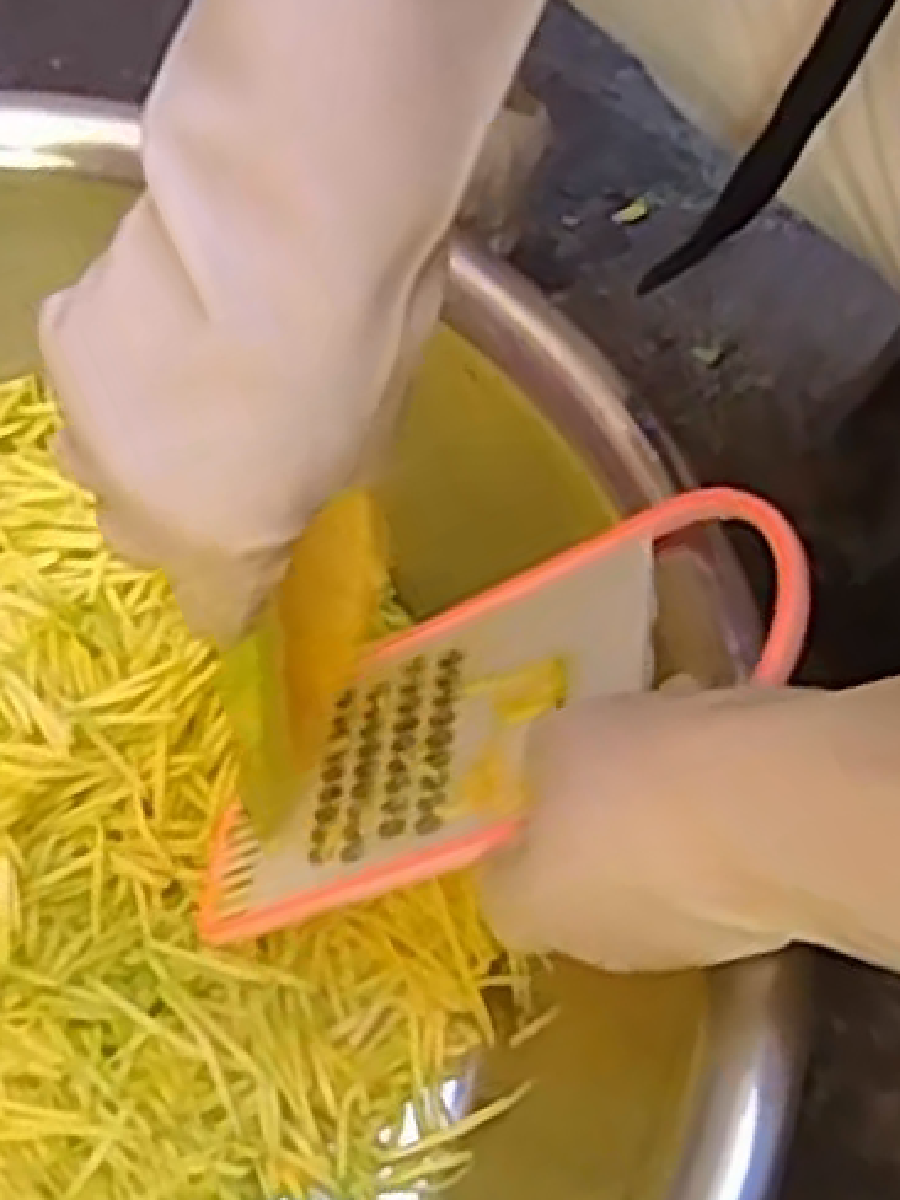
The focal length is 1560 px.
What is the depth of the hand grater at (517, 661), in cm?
51.8
